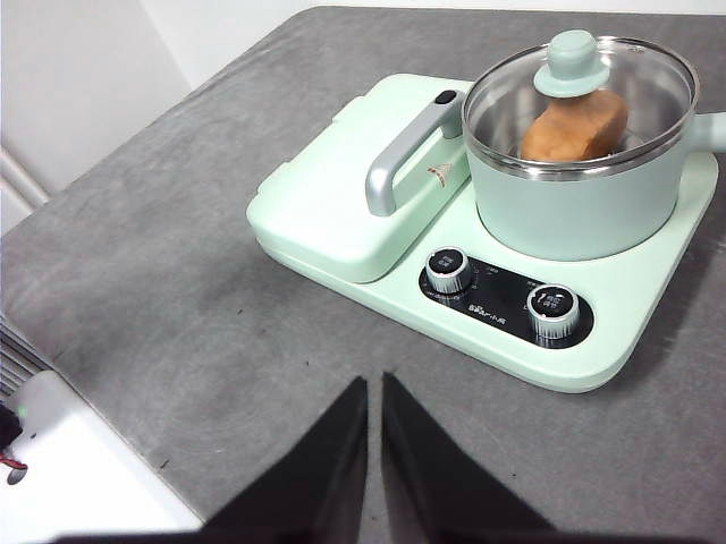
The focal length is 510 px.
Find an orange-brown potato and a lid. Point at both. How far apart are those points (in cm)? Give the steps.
Orange-brown potato: pixel (581, 127), depth ~ 35.8 cm
Lid: pixel (653, 79), depth ~ 36.8 cm
Difference across the image ~ 6.7 cm
Depth difference = 36.8 - 35.8 = 1.0 cm
Total distance = sqrt(difference across the image**2 + depth difference**2) = sqrt(6.7**2 + 1.0**2) = 6.8 cm
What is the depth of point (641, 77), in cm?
37.3
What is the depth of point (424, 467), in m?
0.080
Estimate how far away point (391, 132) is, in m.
0.502
